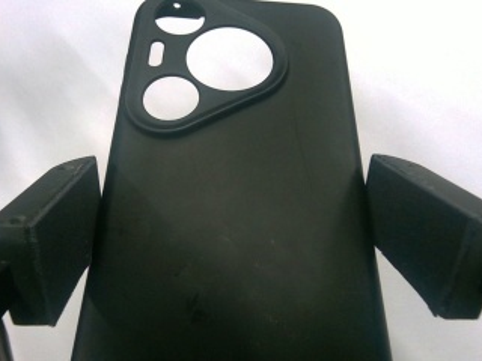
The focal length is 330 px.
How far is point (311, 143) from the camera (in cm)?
8.8
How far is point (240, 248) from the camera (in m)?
0.076
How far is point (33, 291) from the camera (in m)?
0.061
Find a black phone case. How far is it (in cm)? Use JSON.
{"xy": [232, 276], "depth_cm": 7.4}
